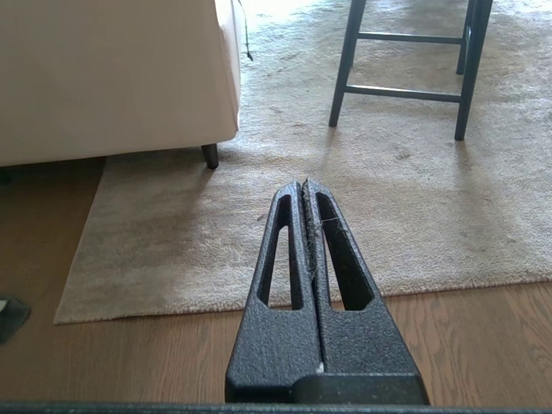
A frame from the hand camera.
Depth to pixel (324, 60), please. Use mm. A rough figure will do. Digits only. -> 1409
From this vantage point, how far off is pixel (6, 357)? Use mm. A rough figure will do. Digits only. -> 769
What distance separates pixel (108, 203) from the camera? Use mm. A rough figure will do. Digits only. -> 1015
Let me know the depth of pixel (451, 305). Use mm. A rough figure will do. Digits only. -> 766
What's the as-the-crow-flies distance from pixel (451, 305) to pixel (227, 183)? Use mm. A rough figure will do. Digits only. -> 625
What is the distance between the camera and pixel (245, 153)? Use mm. A rough figure will do. Digits only. -> 1104
how far away is pixel (227, 183) from the camera in this shot
Use mm. A rough figure will do. Digits only. -> 1031
